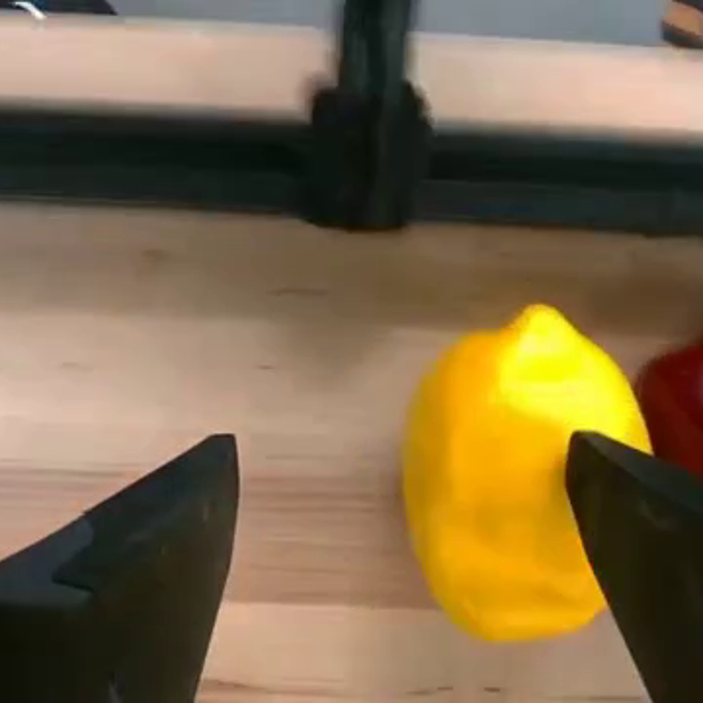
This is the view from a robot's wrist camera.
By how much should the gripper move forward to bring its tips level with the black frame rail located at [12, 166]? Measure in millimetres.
47
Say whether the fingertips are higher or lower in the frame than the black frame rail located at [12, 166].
Lower
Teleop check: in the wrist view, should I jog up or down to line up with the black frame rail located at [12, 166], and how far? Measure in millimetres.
up by 46
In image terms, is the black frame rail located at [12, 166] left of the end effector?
Yes
